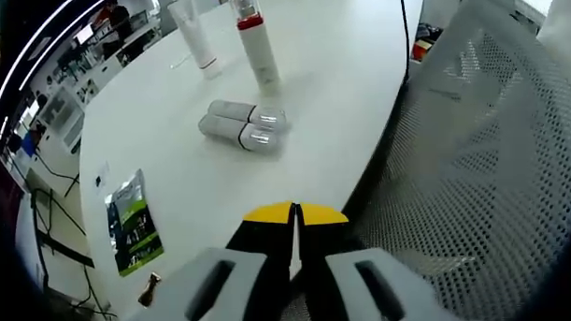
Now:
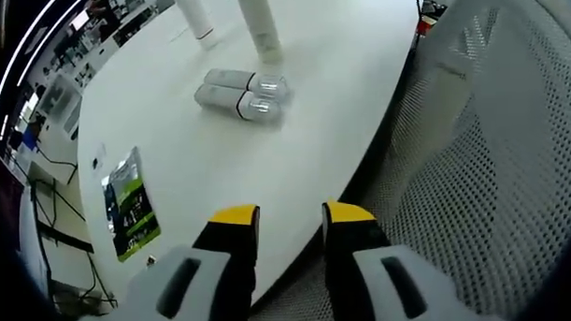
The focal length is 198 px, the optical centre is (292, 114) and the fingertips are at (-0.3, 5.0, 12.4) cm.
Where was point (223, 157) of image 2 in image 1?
[226, 184]
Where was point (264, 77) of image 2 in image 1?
[264, 109]
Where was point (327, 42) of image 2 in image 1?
[325, 71]
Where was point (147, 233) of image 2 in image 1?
[150, 251]
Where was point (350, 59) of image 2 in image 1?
[346, 90]
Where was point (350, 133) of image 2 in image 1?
[346, 160]
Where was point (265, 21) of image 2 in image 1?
[265, 55]
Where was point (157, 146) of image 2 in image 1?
[161, 170]
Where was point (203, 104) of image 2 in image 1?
[206, 133]
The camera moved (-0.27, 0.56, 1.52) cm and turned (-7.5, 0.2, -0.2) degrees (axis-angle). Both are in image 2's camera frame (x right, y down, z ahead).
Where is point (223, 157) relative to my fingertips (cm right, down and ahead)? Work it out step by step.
Same point in image 1: (226, 184)
Lens distortion: small
With the camera's turn undone = (226, 184) rotated by (7.5, -0.2, 0.2) degrees = (227, 156)
Parallax in x = 227 − 223 = 4 px, too small to triangulate
Depth by eye ≈ 21.0 cm
Right of the camera ≈ -7.7 cm
Down from the camera ≈ 4.9 cm
From the fingertips = (right, down, depth) − fingertips = (-7.7, 4.9, 21.0) − (-0.3, 5.0, 12.4) = (-7.4, -0.1, 8.6) cm
Would closing now pinch that exact spot? no
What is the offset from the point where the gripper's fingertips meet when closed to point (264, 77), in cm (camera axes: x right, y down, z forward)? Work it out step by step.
Same point in image 1: (264, 109)
Lens distortion: small
With the camera's turn undone = (264, 109) rotated by (7.5, -0.2, 0.2) degrees = (263, 83)
Parallax in y = 83 − 77 = 6 px, too small to triangulate
Depth by eye ≈ 23.8 cm
Right of the camera ≈ -3.5 cm
Down from the camera ≈ -4.6 cm
From the fingertips = (right, down, depth) − fingertips = (-3.5, -4.6, 23.8) − (-0.3, 5.0, 12.4) = (-3.2, -9.6, 11.4) cm
Would closing now pinch that exact spot? no
